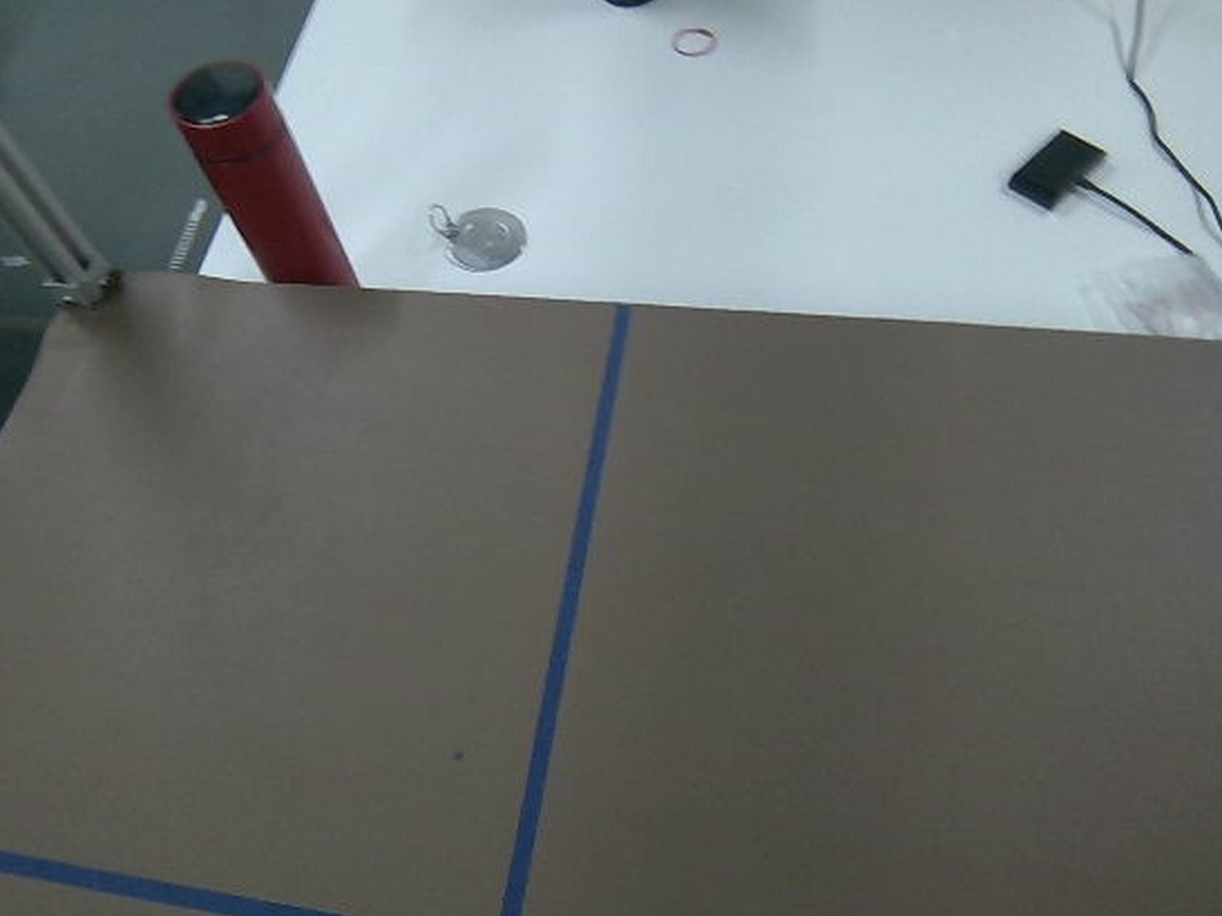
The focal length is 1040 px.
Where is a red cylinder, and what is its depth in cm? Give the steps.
Location: (262, 177)
Opposite edges: (220, 201), (304, 164)
Size in pixels = sqrt((304 - 220)^2 + (201 - 164)^2) = 92 px
Real size ≈ 5.9 cm
Distance = focal length * real size / size in pixels = 1040 * 5.9 / 92 = 66.7 cm
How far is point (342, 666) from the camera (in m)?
0.579
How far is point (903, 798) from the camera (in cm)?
51.0
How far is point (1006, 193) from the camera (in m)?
0.828
